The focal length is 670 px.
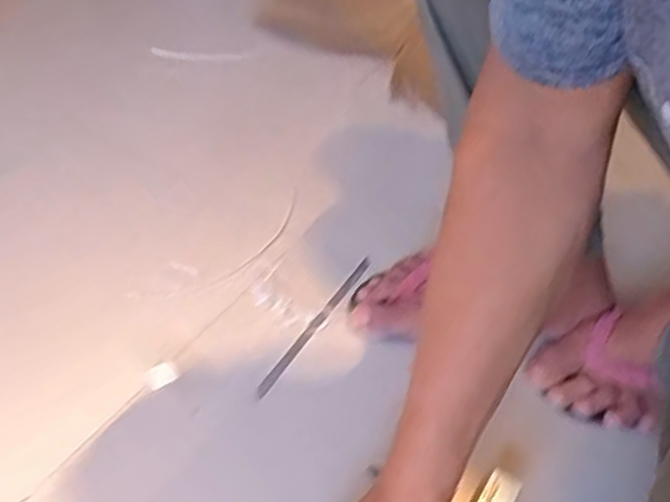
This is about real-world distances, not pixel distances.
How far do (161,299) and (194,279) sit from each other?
4.1 centimetres

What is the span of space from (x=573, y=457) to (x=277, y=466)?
0.808 feet

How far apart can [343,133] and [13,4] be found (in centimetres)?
68.9

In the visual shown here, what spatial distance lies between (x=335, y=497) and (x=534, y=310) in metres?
0.245

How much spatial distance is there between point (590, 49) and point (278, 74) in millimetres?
700

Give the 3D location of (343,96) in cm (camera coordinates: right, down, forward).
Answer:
(1.3, -22.0, 95.6)

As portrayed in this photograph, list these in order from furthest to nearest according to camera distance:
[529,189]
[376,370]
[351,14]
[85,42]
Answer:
[85,42]
[351,14]
[376,370]
[529,189]

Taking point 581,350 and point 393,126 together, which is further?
point 393,126

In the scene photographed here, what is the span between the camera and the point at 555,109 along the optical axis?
1.215 feet

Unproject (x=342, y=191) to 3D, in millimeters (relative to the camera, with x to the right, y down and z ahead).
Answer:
(9, -69, 789)

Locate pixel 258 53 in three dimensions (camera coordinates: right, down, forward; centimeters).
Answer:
(-11.5, -29.5, 100.6)

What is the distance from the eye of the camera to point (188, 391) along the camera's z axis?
0.579 metres

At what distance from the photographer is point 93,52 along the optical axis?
1.387 m

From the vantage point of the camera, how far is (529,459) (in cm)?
55.6

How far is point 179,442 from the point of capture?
0.548 m

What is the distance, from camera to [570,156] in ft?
1.239

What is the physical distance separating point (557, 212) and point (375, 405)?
271mm

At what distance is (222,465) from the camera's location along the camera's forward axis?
1.777ft

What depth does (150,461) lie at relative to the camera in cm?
53.2

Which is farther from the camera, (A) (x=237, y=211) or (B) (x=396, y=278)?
(A) (x=237, y=211)

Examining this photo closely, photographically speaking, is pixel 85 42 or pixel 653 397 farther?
pixel 85 42

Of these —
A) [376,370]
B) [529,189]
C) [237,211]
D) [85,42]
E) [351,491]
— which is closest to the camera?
[529,189]

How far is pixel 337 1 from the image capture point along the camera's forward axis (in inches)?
40.51
